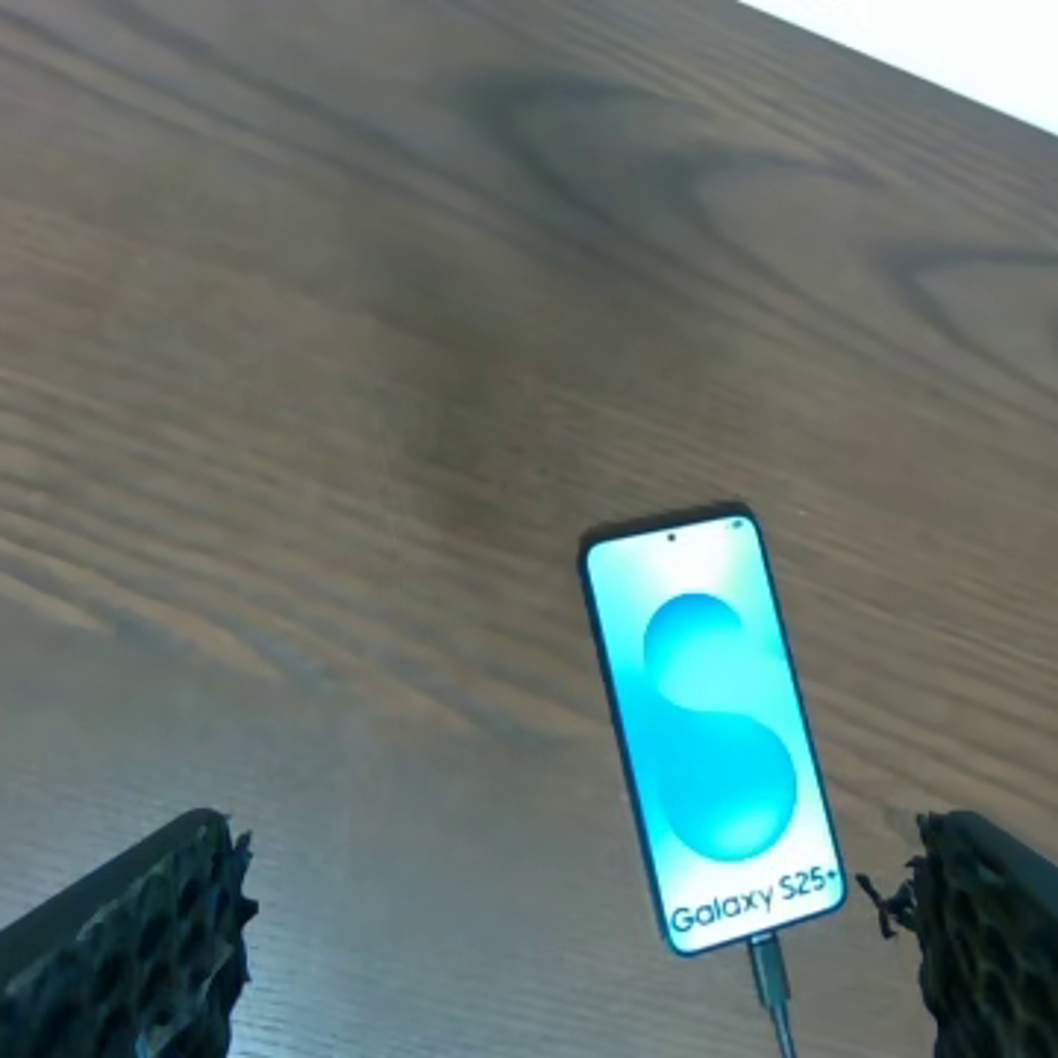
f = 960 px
What depth does the camera see the phone at? Answer in cm. Roughly is fine.
Answer:
36 centimeters.
From this photo, how wide is the phone? Answer in cm. Roughly is fine.
Answer:
7 centimeters.
The phone: how long? Answer in cm. Roughly is fine.
Answer:
16 centimeters.
